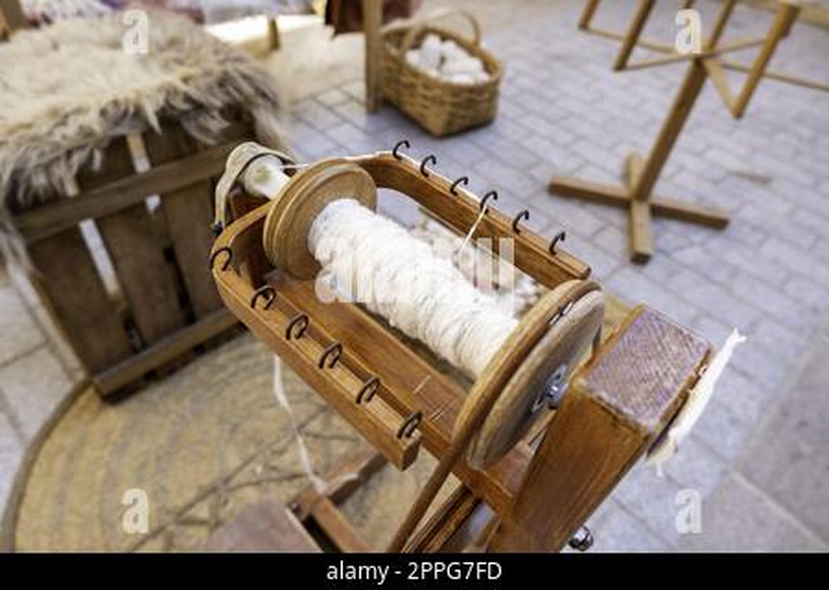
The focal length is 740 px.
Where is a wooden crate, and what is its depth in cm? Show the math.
Pixel: (135, 255)
Opposite edges: (102, 395), (175, 126)
Apparent size = sqrt((175 - 102)^2 + (395 - 126)^2) = 279 px
True size: about 37.2 cm
Depth = focal length * true size / apparent size = 740 * 37.2 / 279 = 98.7 cm
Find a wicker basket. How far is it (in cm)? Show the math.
Pixel: (435, 91)
Opposite edges: (384, 30), (487, 122)
Apparent size = sqrt((487 - 384)^2 + (122 - 30)^2) = 138 px
True size: about 30.1 cm
Depth = focal length * true size / apparent size = 740 * 30.1 / 138 = 161.4 cm
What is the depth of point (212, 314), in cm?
115.9
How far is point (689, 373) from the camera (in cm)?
45.1
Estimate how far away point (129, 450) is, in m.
1.06
